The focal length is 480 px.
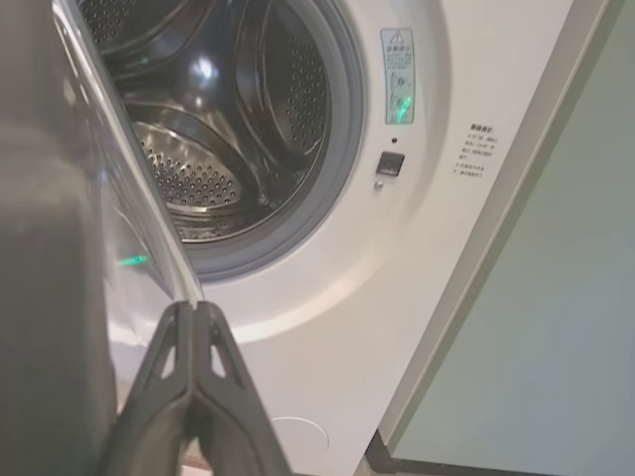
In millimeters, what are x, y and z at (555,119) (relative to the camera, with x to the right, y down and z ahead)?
(203, -102, 472)

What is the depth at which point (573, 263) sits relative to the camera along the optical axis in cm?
55.3

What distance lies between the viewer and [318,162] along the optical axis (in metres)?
0.476

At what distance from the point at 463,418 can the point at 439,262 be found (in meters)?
0.252

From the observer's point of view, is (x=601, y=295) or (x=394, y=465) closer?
(x=601, y=295)

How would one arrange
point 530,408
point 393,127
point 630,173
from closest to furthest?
point 393,127
point 630,173
point 530,408

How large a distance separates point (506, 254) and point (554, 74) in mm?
174

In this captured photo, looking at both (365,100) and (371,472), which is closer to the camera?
(365,100)

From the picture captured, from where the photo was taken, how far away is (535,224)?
52.2 centimetres

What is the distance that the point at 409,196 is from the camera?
1.618 ft

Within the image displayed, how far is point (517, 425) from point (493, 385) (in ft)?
0.293

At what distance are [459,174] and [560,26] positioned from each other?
0.442ft

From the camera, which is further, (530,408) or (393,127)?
(530,408)

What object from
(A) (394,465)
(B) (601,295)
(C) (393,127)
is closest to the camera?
(C) (393,127)

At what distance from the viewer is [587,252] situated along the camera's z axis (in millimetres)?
550

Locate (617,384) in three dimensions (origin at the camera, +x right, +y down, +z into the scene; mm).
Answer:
(361, 181, 660)

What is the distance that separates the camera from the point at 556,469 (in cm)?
73.6

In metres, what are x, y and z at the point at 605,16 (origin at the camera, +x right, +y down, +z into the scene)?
(0.225, -0.175, 0.436)

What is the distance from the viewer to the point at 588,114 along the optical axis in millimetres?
474

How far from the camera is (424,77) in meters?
0.444

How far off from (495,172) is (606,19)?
140 mm

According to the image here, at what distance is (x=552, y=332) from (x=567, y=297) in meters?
0.048

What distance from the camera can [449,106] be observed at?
442 mm
